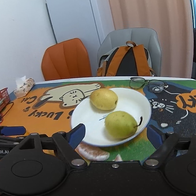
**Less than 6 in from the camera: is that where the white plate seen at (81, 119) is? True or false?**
false

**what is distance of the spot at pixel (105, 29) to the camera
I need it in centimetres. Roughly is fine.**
about 105 cm

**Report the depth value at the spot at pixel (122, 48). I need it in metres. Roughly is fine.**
about 0.77 m

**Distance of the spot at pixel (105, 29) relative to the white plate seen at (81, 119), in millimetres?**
about 991 mm

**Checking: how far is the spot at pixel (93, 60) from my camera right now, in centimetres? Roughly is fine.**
about 119 cm

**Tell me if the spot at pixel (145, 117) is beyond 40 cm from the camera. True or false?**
false

